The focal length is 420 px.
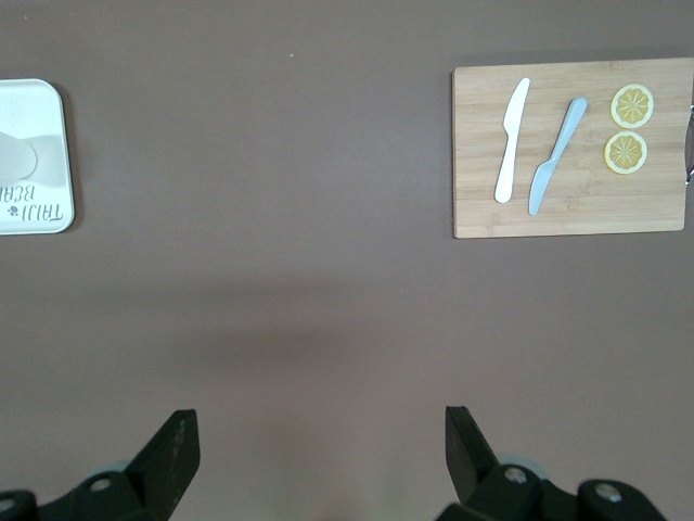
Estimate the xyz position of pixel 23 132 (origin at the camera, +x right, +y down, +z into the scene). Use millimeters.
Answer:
(-480, -190, 611)

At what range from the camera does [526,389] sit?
643 millimetres

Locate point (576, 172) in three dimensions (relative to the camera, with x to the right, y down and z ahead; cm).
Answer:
(32.2, -12.8, 59.1)

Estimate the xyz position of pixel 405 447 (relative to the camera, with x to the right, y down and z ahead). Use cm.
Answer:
(8.7, 29.2, 65.8)

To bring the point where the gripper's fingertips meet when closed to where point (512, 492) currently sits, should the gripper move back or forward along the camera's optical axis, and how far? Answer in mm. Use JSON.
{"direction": "back", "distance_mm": 67}

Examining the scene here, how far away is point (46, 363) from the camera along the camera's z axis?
2.148 ft

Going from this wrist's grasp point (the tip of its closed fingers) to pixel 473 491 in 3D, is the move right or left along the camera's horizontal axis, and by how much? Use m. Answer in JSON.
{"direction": "right", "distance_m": 0.043}

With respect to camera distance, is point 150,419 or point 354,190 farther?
point 150,419

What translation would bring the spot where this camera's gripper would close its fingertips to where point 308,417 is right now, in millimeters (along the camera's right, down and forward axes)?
(-54, 183, 492)

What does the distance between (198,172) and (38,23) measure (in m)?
0.306

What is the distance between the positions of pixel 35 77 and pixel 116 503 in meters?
0.727

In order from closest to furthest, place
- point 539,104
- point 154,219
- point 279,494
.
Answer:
point 539,104, point 154,219, point 279,494

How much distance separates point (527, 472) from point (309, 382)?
0.572 m

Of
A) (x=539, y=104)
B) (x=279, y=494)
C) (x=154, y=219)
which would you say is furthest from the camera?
(x=279, y=494)

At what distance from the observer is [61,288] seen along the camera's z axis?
640mm

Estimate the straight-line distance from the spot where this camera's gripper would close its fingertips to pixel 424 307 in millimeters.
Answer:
485

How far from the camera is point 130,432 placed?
0.665 metres

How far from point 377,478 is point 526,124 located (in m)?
0.580

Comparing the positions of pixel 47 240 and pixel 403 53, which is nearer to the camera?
pixel 403 53

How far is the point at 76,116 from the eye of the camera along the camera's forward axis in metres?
0.610

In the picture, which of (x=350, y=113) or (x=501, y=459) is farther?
(x=501, y=459)

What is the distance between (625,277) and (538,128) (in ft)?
0.846

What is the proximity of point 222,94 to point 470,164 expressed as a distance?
36.8cm

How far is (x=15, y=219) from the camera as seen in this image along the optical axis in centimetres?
62.6

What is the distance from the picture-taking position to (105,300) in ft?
2.104

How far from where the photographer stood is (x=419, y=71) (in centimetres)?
59.3

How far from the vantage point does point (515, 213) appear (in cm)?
60.1
